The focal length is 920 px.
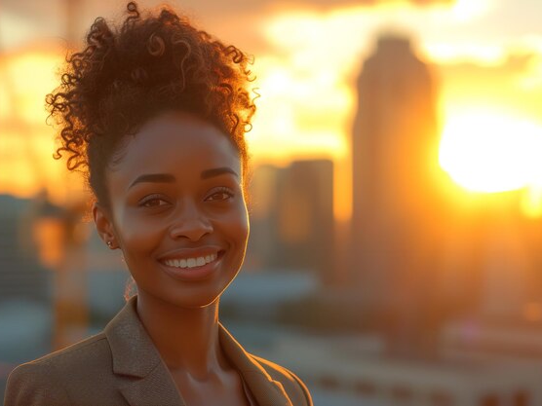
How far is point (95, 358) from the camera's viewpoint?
2.21 metres

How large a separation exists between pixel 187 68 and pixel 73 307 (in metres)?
67.9

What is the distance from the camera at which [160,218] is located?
219 cm

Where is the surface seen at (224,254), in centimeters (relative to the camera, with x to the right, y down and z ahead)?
(-11, 13, 229)

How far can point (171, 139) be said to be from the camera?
7.27ft

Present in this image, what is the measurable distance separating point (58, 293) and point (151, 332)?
6462cm

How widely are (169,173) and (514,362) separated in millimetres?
51607

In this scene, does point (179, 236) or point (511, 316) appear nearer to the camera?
point (179, 236)

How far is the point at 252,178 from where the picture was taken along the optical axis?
2704 mm

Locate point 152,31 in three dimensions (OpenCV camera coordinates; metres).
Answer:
(-0.29, -0.43, 2.29)

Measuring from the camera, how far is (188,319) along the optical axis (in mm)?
2429

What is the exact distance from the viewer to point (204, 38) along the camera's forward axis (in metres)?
2.37

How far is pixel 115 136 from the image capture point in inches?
89.4

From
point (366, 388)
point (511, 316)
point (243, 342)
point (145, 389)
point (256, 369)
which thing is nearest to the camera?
point (145, 389)

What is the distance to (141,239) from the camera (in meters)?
2.20

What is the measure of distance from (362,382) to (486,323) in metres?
14.1

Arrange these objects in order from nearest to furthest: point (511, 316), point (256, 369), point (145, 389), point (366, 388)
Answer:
point (145, 389) < point (256, 369) < point (366, 388) < point (511, 316)

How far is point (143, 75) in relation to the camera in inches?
88.5

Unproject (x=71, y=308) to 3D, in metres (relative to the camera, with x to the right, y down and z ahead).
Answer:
(-14.56, 7.69, 67.48)

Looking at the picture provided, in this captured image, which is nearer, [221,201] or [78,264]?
[221,201]

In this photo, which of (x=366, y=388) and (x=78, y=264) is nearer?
(x=366, y=388)

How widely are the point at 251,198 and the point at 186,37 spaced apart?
0.56m

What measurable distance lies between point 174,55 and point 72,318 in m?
65.1
